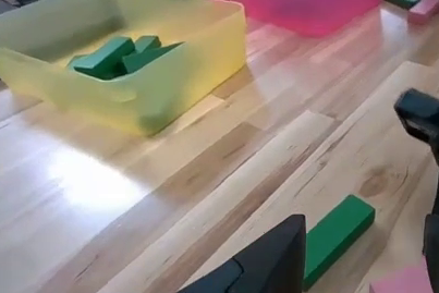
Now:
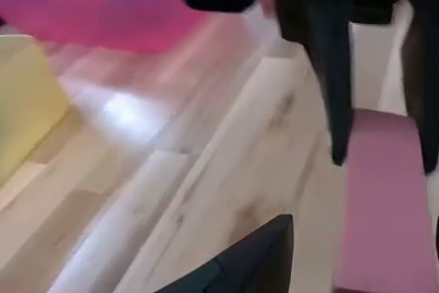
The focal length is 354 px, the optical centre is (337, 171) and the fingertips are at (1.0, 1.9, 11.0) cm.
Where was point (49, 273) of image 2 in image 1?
[218, 177]
